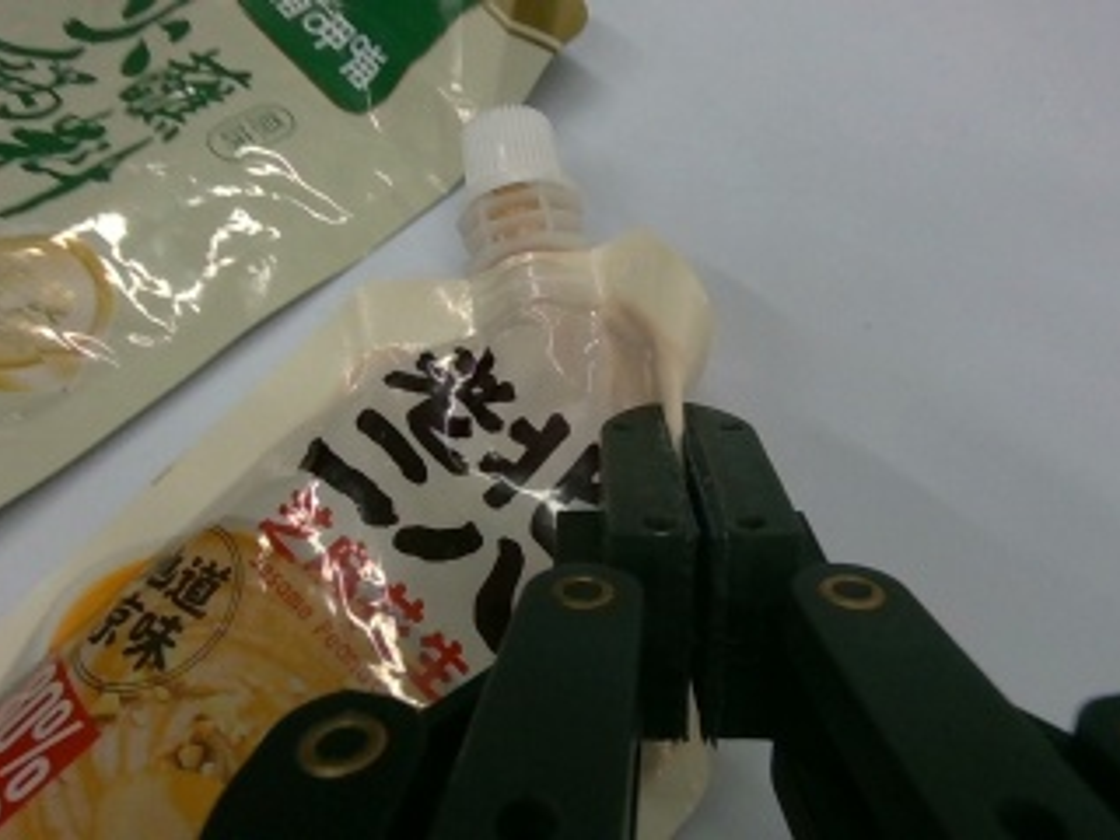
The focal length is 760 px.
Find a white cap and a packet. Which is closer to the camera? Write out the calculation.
White cap: at (509, 155), depth ≈ 11.4 cm
Packet: at (145, 159), depth ≈ 14.4 cm
Compare the depths: 11.4 < 14.4
Answer: white cap
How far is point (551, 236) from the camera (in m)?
0.110
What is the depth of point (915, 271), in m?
0.144
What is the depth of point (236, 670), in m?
0.099
